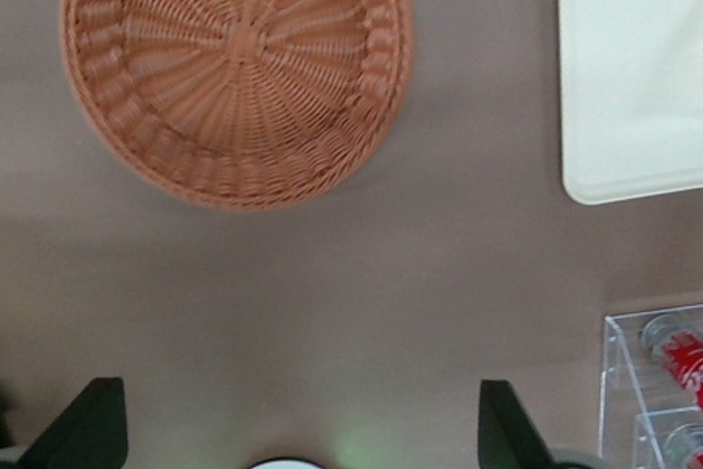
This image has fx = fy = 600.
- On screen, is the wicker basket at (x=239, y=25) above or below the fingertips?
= above
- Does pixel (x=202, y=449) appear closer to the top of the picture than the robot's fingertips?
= no
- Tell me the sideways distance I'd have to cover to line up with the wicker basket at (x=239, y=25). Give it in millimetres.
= 86 to the left
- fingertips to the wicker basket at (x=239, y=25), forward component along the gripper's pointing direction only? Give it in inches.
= 15.9
